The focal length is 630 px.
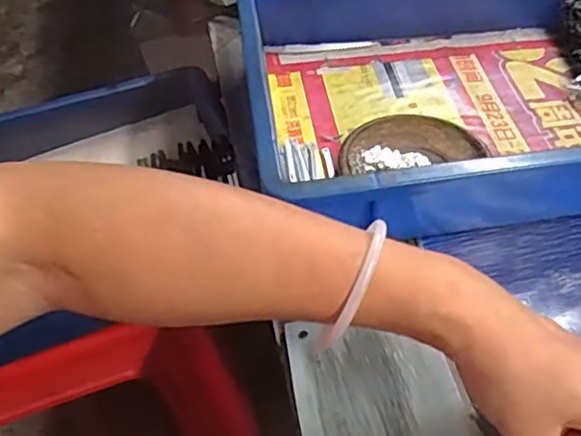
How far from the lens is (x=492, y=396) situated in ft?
0.93

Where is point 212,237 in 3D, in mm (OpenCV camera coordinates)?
(-33, 8, 279)

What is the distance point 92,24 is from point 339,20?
4.364 ft

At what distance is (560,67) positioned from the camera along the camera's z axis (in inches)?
22.36

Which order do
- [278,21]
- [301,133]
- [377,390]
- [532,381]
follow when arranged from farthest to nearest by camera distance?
[278,21], [301,133], [377,390], [532,381]

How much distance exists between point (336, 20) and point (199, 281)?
1.249 feet

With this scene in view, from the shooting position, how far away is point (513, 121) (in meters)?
0.52

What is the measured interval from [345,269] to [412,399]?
0.12 m

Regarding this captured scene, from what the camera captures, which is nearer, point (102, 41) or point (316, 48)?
point (316, 48)

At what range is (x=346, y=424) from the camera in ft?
1.15

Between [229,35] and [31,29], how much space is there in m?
1.32

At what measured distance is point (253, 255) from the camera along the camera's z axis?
280 millimetres

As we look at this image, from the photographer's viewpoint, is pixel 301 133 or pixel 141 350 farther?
pixel 141 350

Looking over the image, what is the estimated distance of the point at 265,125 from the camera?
0.41m

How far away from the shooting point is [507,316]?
27.5 centimetres

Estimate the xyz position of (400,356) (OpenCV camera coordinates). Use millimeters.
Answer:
(68, 85, 377)

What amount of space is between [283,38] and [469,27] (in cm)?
18.6

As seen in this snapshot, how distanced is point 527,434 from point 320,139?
29.6 centimetres

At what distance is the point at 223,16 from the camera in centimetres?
64.2

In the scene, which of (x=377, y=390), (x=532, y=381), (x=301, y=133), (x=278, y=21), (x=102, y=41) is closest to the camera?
(x=532, y=381)

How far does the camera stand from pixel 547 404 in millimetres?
275

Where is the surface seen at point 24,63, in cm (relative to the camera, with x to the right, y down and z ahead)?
(-65.4, -38.8, 167.6)
